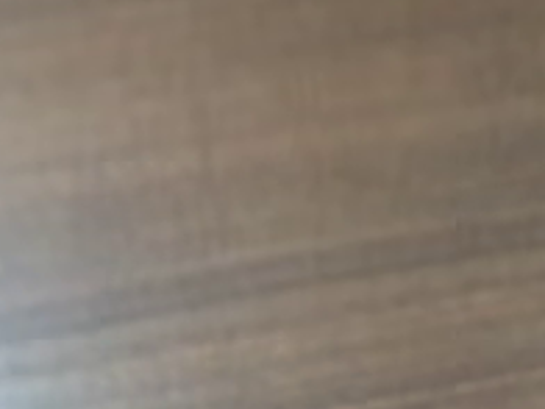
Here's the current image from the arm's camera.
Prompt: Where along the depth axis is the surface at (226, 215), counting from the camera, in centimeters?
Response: 34.7

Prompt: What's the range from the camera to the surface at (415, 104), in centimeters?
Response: 36.3

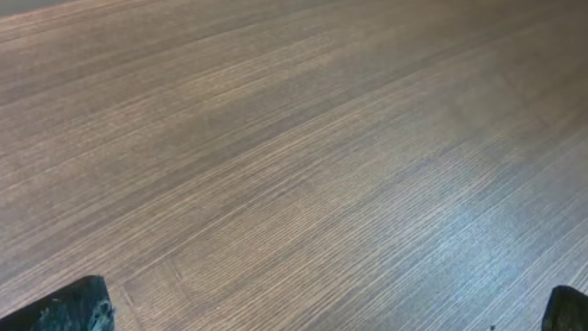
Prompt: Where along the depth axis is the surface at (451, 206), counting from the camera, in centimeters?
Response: 43.4

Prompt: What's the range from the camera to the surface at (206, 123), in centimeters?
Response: 42.4

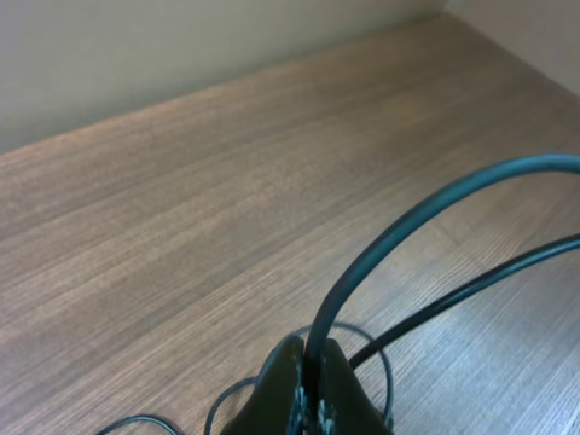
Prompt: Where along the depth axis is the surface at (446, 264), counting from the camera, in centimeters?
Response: 39.1

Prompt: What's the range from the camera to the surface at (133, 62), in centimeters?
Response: 42.2

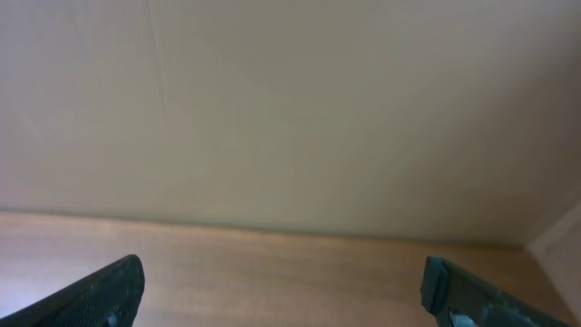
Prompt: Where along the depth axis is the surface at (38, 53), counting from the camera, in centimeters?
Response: 41.1

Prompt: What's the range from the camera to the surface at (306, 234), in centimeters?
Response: 65.2

